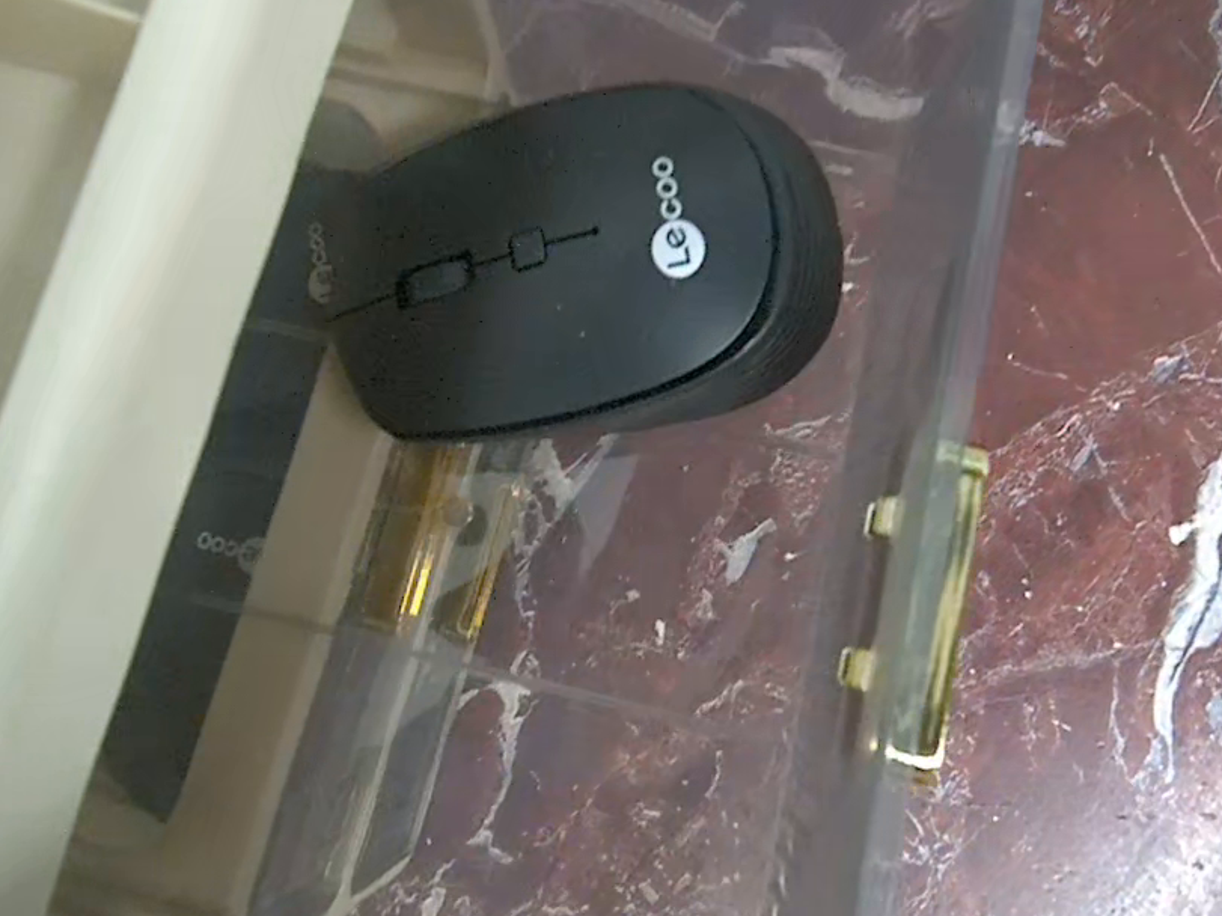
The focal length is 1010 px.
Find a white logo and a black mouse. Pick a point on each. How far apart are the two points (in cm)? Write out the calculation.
White logo: at (675, 244), depth ≈ 17.8 cm
Black mouse: at (585, 262), depth ≈ 18.3 cm
Offset across the image ≈ 1.6 cm
Depth offset = 18.3 − 17.8 = 0.5 cm
Distance = √(offset across the image² + depth offset²) = √(1.6² + 0.5²) = 1.7 cm
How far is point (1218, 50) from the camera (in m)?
0.373
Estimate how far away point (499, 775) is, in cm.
35.4
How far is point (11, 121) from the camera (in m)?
0.148
